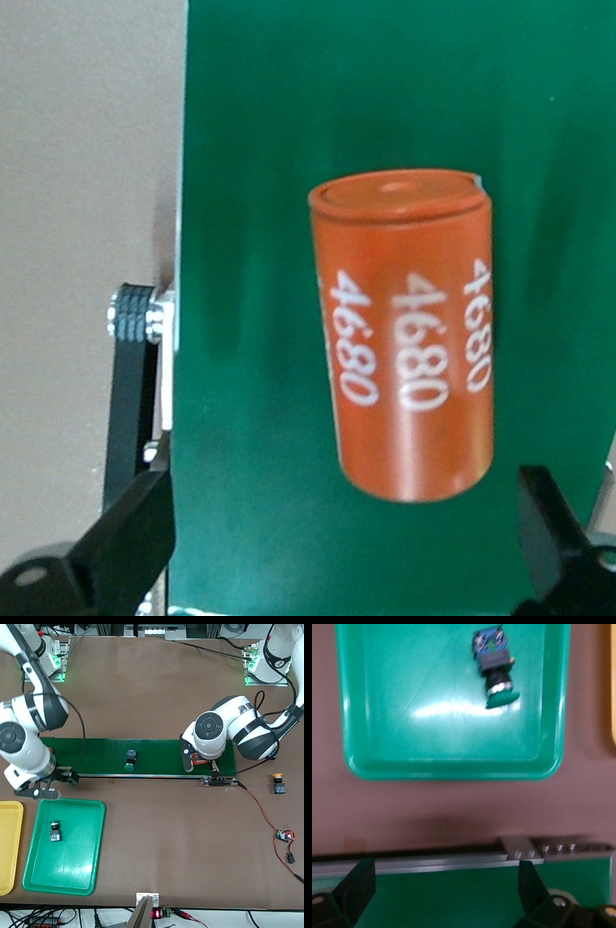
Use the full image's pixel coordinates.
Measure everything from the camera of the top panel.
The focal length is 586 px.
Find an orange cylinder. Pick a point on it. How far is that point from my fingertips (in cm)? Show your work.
Where the fingertips would meet: pixel (349, 481), depth ~ 16.4 cm
Orange cylinder: pixel (404, 330), depth ~ 13.5 cm
Forward = object depth - fingertip depth = 13.5 - 16.4 = -2.9 cm
Right of the fingertips ~ 1.5 cm
Down from the fingertips ~ -4.6 cm
Total distance = sqrt(forward**2 + right**2 + down**2) = sqrt((-2.9)**2 + 1.5**2 + (-4.6)**2) = 5.6 cm
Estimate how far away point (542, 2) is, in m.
0.152
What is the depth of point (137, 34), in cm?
20.8
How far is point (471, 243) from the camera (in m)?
0.136
